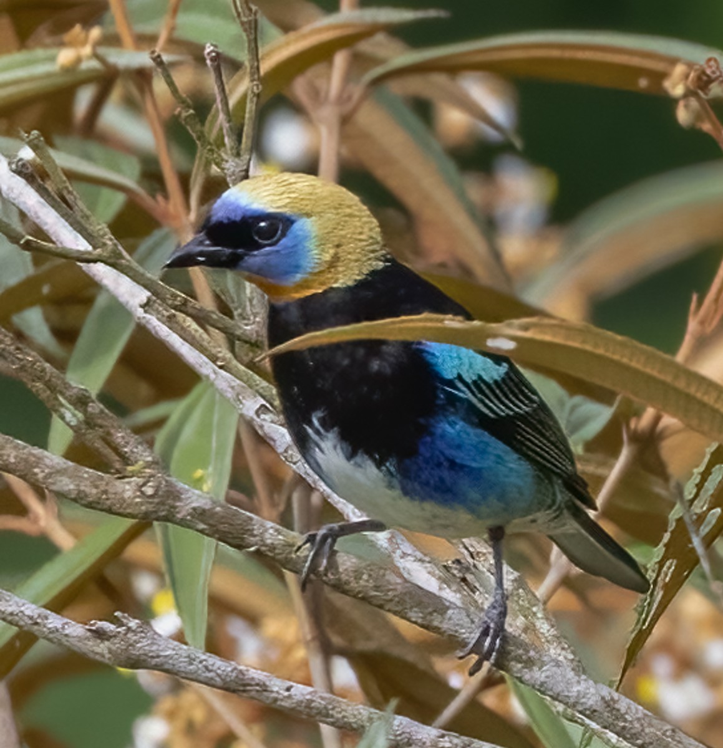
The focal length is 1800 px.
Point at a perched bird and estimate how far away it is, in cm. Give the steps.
Location: (398, 390)
Edges: (226, 192), (630, 588)
Span in pixels = sqrt((630 - 226)^2 + (588 - 192)^2) = 566 px
Actual span ≈ 11.6 cm
Depth = focal length * actual span / span in pixels = 1800 * 11.6 / 566 = 36.9 cm
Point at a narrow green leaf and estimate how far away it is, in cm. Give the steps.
Location: (201, 471)
Edges: (187, 639), (203, 384)
Span in pixels = sqrt((203 - 187)^2 + (639 - 384)^2) = 256 px
Actual span ≈ 6.2 cm
Depth = focal length * actual span / span in pixels = 1800 * 6.2 / 256 = 43.6 cm
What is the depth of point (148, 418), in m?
0.499
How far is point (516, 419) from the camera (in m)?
0.395
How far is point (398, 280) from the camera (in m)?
0.376
